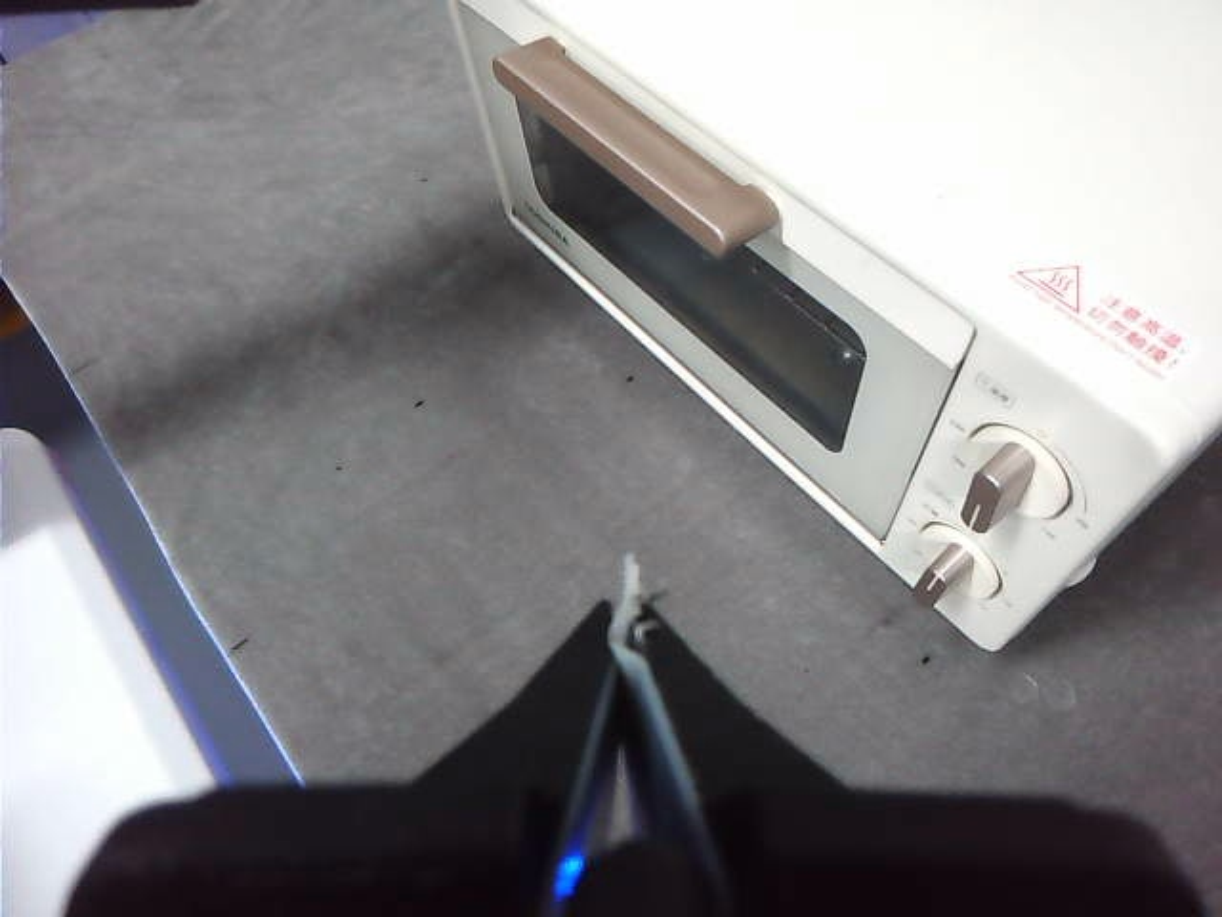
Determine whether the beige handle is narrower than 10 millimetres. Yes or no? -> No.
